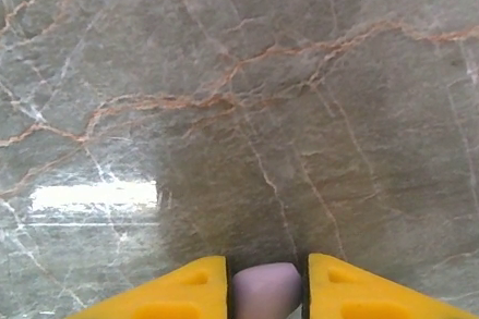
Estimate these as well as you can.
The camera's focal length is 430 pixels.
Input: Work out how far the gripper fingertips are from the lilac earbud at column 264, row 292. I need it in mm.
Output: about 6 mm
